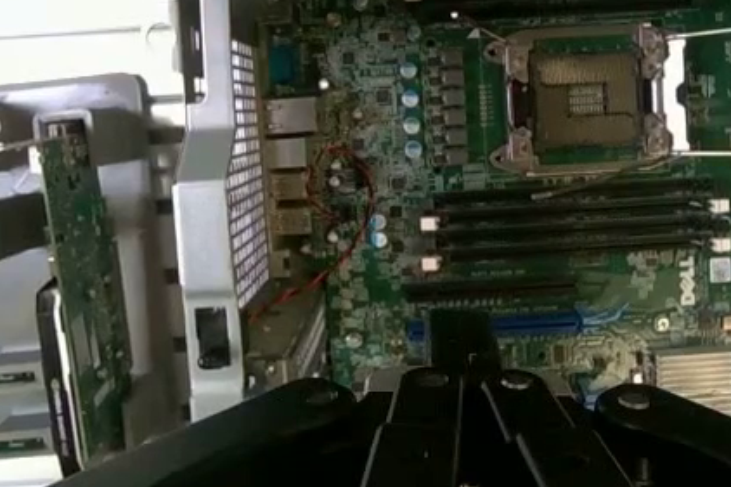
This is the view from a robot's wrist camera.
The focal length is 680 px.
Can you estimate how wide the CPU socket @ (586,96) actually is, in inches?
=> 3.1 inches
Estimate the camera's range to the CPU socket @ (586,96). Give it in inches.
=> 13.9 inches
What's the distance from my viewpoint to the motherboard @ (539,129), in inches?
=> 13.9 inches
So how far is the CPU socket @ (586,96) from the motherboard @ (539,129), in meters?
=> 0.030 meters
